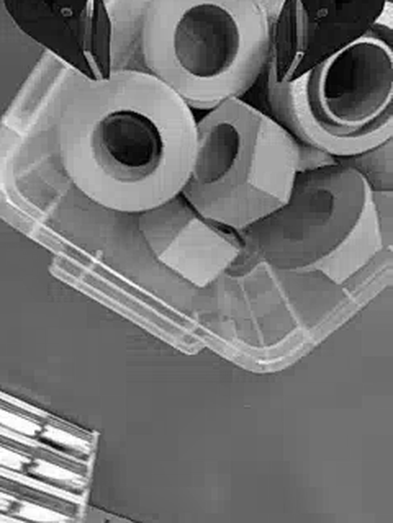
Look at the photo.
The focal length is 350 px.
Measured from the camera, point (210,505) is 0.638 meters away.
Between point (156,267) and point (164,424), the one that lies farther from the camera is point (164,424).
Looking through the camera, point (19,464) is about 0.420 meters away.
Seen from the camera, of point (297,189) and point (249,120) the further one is point (297,189).
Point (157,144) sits 0.265 meters from the camera.
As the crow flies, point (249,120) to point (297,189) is 0.079 meters.
